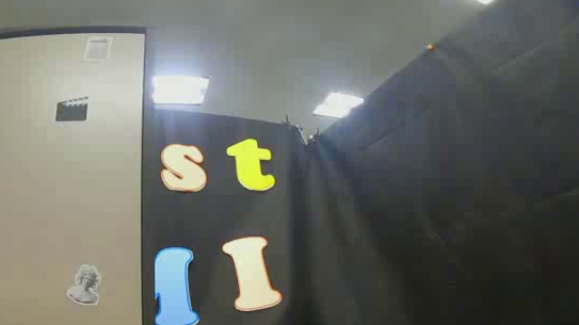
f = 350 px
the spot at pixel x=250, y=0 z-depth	2.35 m
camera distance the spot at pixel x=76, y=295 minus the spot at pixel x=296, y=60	-2.76 m
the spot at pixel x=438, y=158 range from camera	0.84 m
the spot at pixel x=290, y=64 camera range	3.10 m
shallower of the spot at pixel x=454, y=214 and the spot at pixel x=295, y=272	The spot at pixel x=454, y=214
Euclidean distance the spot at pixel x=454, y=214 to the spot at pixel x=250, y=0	2.27 m
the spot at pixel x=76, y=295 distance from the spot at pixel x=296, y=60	3.05 m
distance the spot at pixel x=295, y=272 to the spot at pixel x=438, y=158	0.61 m
